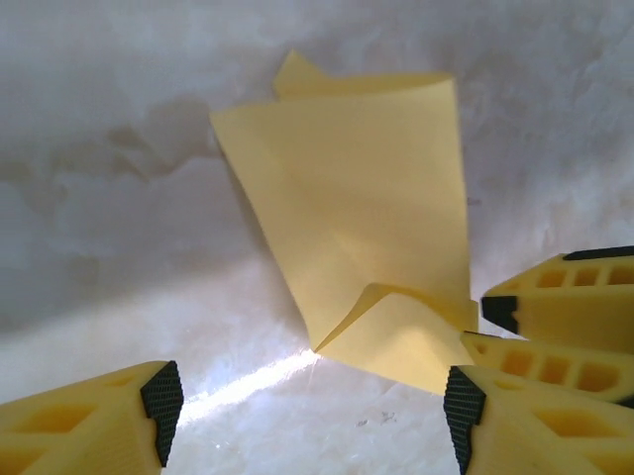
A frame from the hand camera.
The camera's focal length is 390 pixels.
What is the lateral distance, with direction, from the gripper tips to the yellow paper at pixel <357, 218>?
right: 0.019 metres

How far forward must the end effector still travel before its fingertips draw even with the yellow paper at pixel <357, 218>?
0.086 metres

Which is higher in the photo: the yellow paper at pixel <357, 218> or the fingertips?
the yellow paper at pixel <357, 218>

